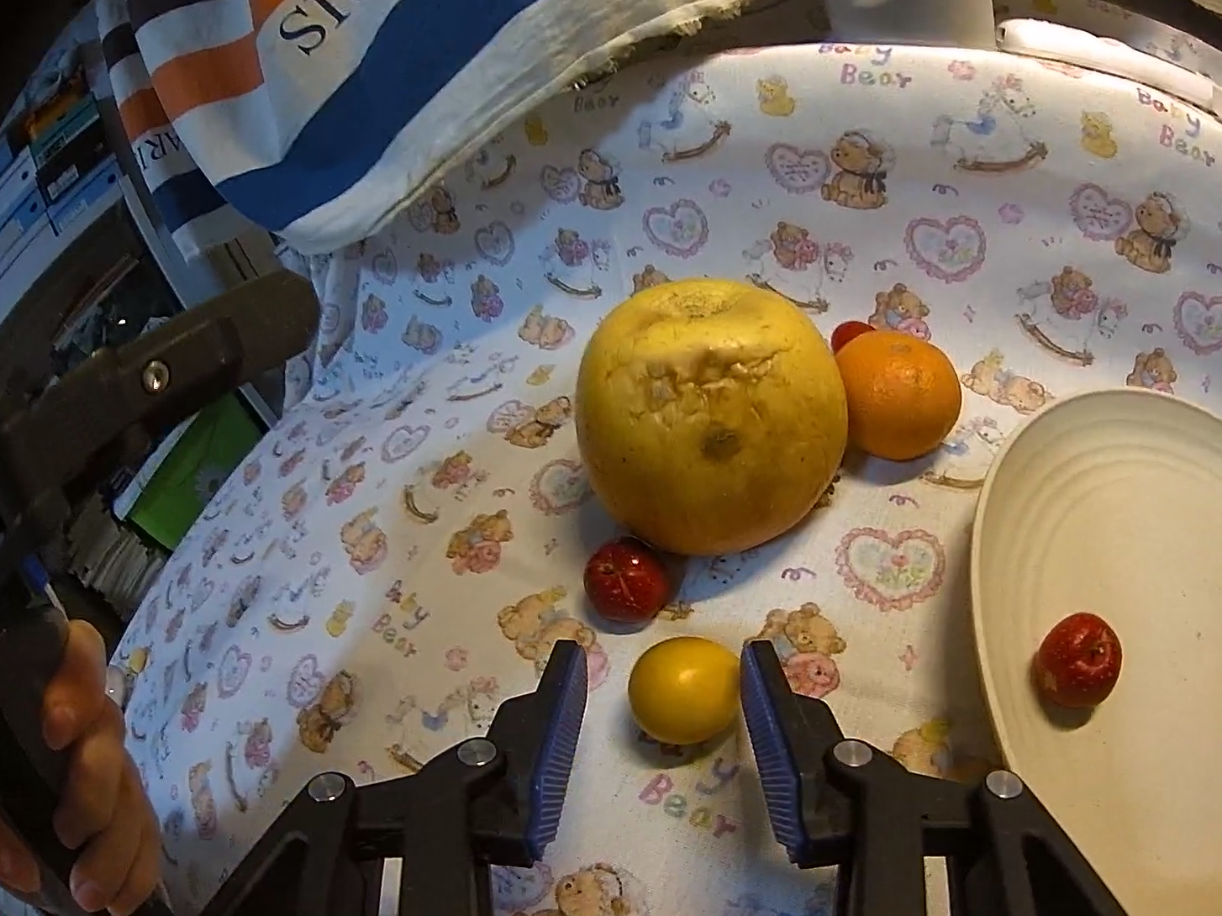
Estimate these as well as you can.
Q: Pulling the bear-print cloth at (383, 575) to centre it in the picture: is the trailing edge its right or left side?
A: left
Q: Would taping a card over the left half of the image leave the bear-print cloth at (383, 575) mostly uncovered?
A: no
